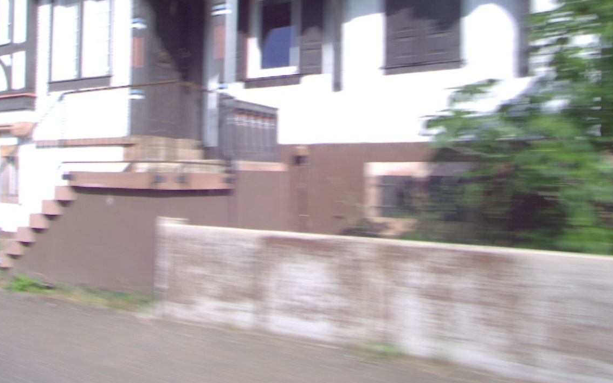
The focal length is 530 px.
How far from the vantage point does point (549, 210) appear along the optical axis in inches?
247

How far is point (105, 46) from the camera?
7584 millimetres

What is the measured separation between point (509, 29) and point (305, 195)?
3.35 metres

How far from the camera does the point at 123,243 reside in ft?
19.5

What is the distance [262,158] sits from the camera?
7442 mm

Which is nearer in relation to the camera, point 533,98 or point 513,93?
point 533,98

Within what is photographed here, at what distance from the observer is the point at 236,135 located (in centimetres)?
660

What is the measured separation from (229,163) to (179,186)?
1.11m

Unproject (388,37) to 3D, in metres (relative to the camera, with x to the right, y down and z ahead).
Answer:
(1.10, -1.99, 7.16)

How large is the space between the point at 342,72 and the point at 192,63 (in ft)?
8.29

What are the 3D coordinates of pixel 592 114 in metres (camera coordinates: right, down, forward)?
(2.32, -0.61, 4.46)

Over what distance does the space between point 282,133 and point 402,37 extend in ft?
7.15

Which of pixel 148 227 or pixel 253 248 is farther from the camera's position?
pixel 148 227

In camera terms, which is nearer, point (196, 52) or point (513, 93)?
point (513, 93)

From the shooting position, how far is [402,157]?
703 centimetres

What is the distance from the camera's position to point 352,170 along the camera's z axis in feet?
24.1

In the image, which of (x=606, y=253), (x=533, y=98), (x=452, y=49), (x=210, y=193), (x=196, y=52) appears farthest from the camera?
(x=196, y=52)

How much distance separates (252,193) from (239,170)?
454 millimetres

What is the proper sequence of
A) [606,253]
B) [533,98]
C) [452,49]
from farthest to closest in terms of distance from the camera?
[452,49] → [533,98] → [606,253]

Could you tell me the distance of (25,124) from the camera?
26.7 feet

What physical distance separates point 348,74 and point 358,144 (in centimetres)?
97

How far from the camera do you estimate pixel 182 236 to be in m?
4.82

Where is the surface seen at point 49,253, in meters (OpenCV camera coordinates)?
(-3.24, 0.75, 6.54)
